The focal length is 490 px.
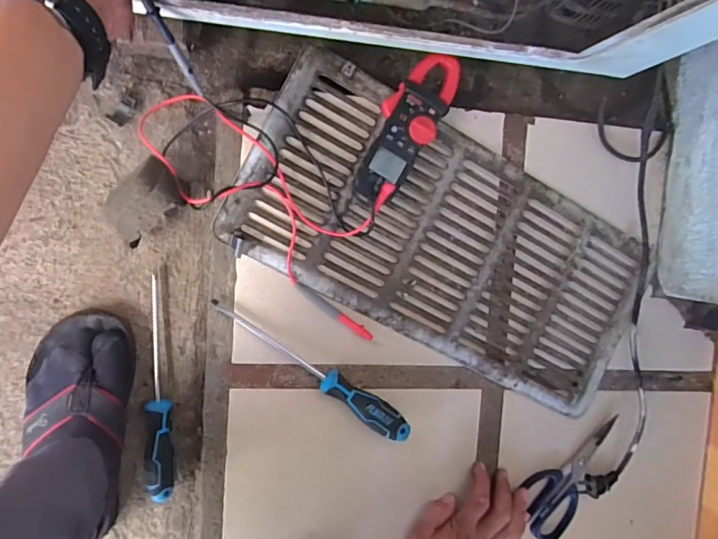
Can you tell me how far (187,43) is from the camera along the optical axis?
48.5 cm

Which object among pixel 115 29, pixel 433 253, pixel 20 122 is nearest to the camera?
pixel 20 122

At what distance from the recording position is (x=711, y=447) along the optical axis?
26.03 inches

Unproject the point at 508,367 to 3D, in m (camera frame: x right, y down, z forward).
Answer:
(0.178, 0.117, 0.590)

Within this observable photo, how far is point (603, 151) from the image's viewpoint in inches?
23.17

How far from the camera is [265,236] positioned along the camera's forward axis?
1.684ft

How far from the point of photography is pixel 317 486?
56.5 cm

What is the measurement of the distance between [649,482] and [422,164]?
59.5 centimetres

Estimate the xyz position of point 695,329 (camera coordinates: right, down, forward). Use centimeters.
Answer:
(43.0, 7.7, 64.7)

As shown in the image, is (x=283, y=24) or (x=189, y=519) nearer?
(x=283, y=24)

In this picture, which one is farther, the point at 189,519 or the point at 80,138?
the point at 189,519

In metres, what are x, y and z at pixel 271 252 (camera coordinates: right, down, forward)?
(-0.094, -0.018, 0.517)

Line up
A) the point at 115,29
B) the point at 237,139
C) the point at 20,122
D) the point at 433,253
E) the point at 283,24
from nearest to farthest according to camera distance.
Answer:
1. the point at 20,122
2. the point at 115,29
3. the point at 283,24
4. the point at 237,139
5. the point at 433,253

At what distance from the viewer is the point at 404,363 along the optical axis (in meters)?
0.56

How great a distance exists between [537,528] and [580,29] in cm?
58.2

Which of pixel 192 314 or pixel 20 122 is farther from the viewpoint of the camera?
pixel 192 314

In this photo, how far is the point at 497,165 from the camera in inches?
22.39

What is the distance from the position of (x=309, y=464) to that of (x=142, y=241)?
31.6 cm

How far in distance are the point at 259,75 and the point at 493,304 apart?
0.38 metres

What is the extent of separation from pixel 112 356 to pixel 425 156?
15.80 inches

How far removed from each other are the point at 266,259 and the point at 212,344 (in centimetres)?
10.8

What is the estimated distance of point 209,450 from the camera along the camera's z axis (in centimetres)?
52.1

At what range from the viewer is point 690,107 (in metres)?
0.60
